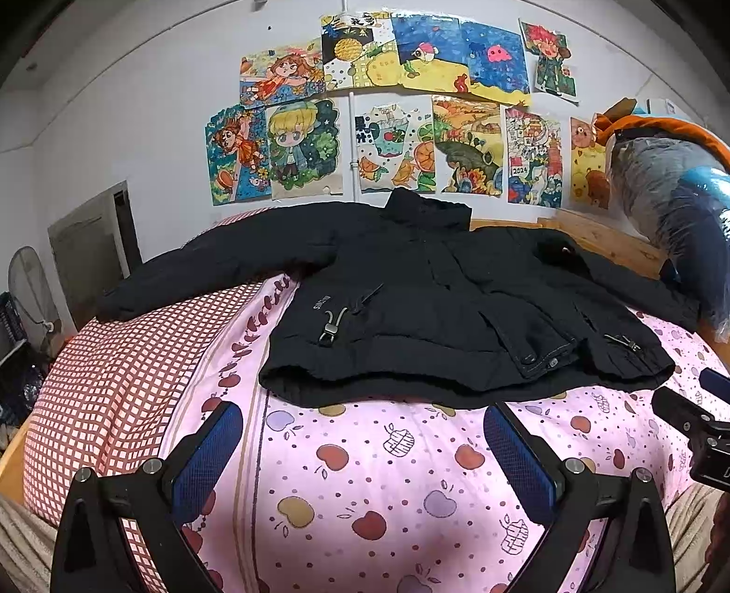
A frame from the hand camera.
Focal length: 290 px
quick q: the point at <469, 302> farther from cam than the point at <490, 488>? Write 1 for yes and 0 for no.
1
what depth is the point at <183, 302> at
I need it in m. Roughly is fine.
Roughly 0.30 meters.
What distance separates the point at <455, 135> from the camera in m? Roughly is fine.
Roughly 0.85 meters.
